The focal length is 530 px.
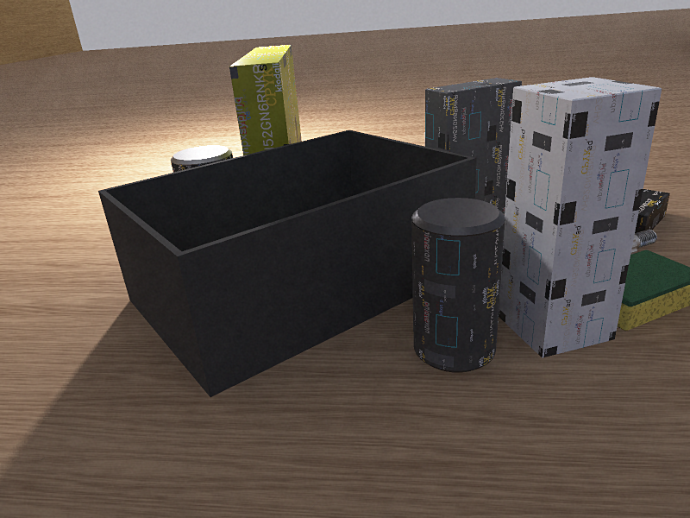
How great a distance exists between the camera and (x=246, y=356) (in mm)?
411

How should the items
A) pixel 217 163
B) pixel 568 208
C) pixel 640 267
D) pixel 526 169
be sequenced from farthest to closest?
pixel 217 163
pixel 640 267
pixel 526 169
pixel 568 208

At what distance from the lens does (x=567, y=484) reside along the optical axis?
1.018 feet

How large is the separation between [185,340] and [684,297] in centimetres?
42.1

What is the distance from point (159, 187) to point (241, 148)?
60.0cm

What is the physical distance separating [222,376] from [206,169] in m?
0.24

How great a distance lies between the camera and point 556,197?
36.1cm

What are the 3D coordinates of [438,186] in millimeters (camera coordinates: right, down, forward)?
(86, -67, 485)

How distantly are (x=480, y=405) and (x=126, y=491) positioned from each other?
0.24m

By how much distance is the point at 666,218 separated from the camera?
25.09 inches

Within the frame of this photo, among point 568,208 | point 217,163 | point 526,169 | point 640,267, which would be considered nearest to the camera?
point 568,208

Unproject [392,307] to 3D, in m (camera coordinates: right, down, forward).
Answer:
(0.045, 0.046, 0.499)

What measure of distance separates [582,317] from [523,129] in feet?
0.50

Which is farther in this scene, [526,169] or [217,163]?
[217,163]

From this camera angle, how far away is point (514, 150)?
15.73 inches

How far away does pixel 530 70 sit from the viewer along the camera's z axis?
1.82 meters

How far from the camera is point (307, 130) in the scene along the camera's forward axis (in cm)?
121.3

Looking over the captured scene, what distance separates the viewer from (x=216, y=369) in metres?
0.40

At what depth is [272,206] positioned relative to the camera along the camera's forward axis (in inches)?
24.11

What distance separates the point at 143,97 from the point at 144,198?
1546 millimetres

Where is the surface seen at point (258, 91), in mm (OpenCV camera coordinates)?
(-101, -195, 612)

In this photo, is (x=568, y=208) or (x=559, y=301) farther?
(x=559, y=301)

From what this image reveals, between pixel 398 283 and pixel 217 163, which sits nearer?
pixel 398 283
